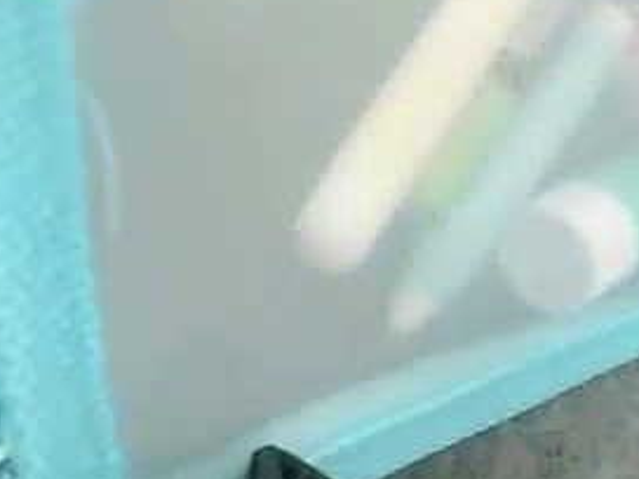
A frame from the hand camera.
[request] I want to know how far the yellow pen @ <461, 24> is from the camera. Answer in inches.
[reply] about 7.8 in
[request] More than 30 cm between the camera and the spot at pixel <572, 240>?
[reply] no
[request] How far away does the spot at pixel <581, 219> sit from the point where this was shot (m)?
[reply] about 0.206 m
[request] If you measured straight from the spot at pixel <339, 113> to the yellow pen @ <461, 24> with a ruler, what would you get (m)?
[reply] about 0.030 m
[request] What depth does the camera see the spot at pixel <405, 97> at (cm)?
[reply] about 19.3 cm
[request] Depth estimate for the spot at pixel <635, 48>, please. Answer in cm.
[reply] about 21.6 cm
